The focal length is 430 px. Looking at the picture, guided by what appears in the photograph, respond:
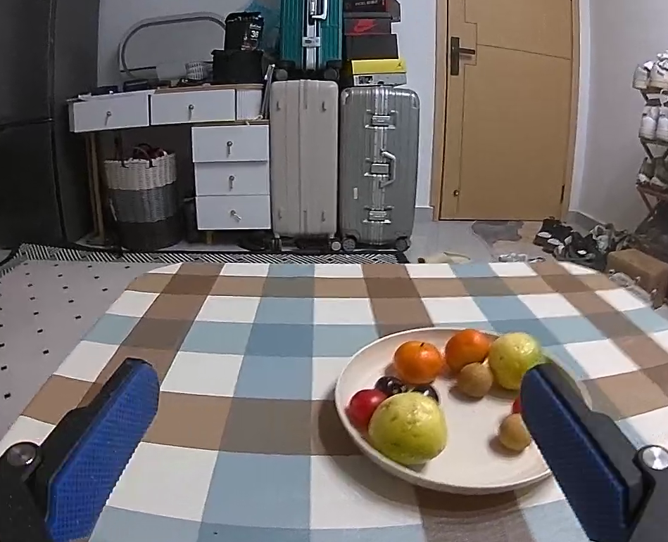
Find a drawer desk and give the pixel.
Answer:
[181,113]

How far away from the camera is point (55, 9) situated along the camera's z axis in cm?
142.3

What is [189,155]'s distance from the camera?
6.343 ft

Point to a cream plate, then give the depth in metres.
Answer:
(480,475), 0.253 metres

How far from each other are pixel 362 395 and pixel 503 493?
12.1 cm

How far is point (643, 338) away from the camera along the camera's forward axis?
0.40 m

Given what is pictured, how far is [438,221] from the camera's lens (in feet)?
7.94

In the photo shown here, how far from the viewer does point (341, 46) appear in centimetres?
170.7

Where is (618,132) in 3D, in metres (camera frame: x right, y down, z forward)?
(1.557, -0.726, 1.902)

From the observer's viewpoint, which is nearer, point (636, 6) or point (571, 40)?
point (636, 6)

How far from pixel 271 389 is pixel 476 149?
225.6cm

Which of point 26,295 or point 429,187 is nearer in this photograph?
point 26,295

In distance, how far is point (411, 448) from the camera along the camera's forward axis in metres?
0.24

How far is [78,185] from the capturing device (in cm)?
189.4

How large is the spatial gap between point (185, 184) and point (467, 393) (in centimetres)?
189.7

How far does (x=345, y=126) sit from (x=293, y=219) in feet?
1.52

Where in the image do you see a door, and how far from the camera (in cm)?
(505, 43), 204.6 cm

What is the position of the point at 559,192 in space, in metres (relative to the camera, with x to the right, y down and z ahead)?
(1.404, -0.469, 2.396)

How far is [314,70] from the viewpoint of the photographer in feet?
5.64

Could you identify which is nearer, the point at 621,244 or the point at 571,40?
the point at 621,244
